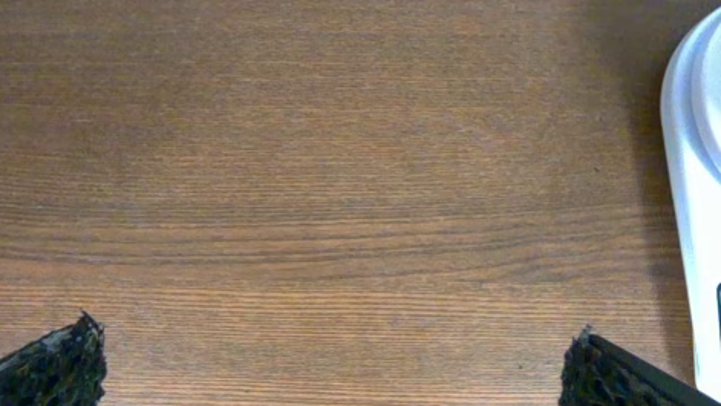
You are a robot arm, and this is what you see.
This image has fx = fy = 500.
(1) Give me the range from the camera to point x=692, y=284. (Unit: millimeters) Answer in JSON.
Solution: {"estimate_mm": 253}
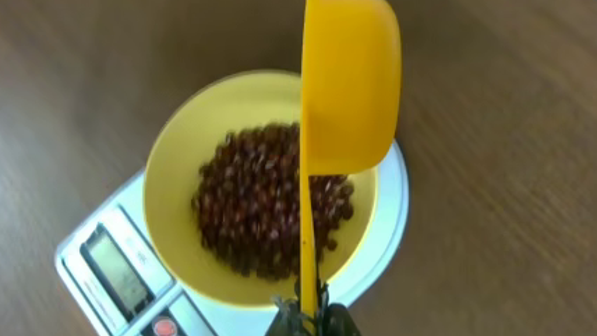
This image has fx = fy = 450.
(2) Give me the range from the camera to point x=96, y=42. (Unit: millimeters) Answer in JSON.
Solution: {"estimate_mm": 366}
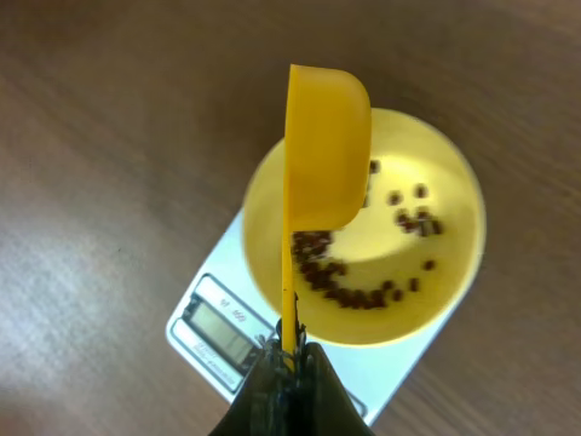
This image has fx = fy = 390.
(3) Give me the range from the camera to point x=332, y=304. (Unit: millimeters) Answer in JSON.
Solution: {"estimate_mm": 227}
